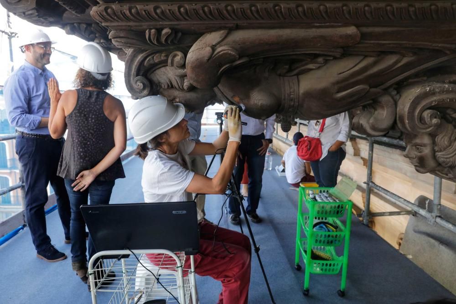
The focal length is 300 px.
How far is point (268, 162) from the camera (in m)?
4.992
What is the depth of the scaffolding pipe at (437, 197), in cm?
182.1
